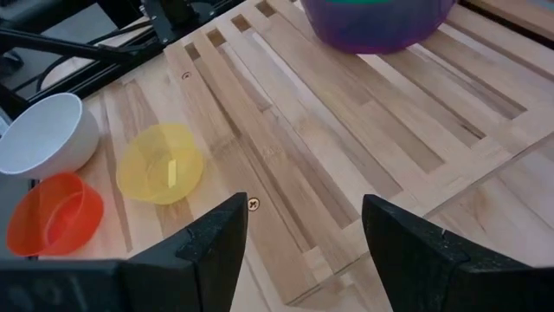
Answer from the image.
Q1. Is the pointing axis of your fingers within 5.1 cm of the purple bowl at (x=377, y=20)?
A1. nope

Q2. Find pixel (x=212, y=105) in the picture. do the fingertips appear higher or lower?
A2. lower

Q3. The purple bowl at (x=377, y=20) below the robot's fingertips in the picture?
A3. nope

